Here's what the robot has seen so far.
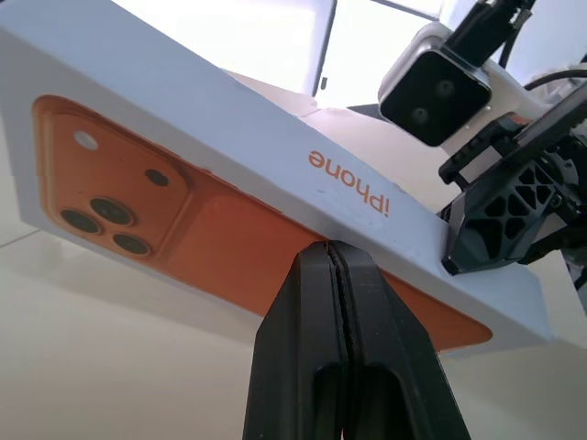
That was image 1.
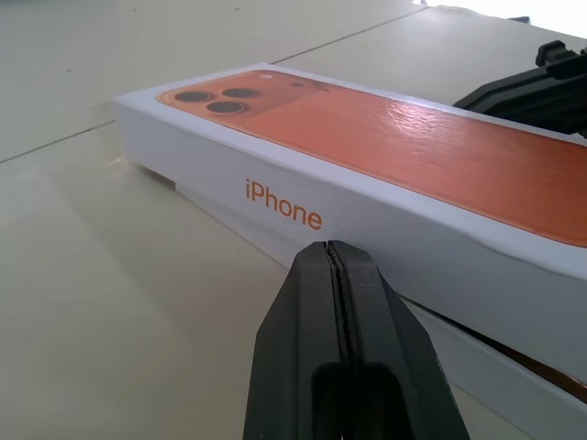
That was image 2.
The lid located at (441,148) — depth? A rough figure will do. roughly 121 mm
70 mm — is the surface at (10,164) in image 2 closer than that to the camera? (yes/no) no
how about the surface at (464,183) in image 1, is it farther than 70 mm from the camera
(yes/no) yes
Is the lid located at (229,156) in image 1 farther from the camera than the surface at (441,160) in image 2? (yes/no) no
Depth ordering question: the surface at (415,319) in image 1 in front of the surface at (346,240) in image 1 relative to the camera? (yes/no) yes
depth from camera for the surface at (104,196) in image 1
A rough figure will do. roughly 106 mm
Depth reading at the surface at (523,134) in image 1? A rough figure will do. roughly 154 mm
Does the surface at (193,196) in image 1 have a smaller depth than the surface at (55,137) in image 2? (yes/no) yes
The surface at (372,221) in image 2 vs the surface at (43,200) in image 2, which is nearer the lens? the surface at (372,221) in image 2
